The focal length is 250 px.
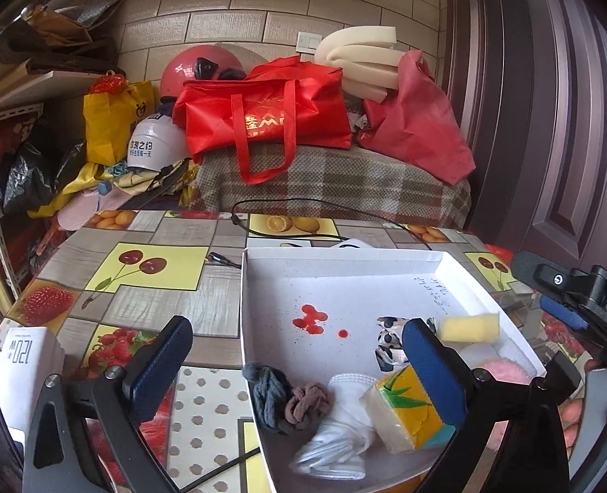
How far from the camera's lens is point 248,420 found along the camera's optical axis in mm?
153

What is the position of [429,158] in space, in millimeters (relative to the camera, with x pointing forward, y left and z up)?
(530, -302, 212)

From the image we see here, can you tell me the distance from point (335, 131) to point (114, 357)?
22.84 inches

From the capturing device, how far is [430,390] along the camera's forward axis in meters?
0.07

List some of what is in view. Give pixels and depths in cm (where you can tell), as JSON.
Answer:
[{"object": "grey sock", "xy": [269, 398], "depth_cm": 13.1}, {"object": "cow-print cloth", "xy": [389, 340], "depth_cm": 21.0}, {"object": "yellow tissue pack", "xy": [407, 414], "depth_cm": 11.2}, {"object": "white charger", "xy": [25, 365]}, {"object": "black cable", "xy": [300, 200]}, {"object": "white cardboard tray", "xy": [341, 262], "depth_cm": 30.6}]

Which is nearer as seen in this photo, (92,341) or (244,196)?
(92,341)

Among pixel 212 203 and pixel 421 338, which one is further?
pixel 212 203

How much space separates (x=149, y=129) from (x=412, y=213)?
2.337 feet

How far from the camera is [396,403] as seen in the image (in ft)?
0.38

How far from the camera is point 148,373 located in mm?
64

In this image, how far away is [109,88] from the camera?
40.8cm

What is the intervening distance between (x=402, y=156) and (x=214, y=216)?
17.93 inches

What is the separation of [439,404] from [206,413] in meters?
0.16

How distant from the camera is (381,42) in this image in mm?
454

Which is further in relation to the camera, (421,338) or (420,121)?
(420,121)

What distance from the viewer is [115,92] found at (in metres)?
0.43

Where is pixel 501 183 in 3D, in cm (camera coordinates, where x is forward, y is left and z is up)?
(58.5, -61.1, 19.7)

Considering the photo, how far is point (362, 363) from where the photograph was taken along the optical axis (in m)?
0.21
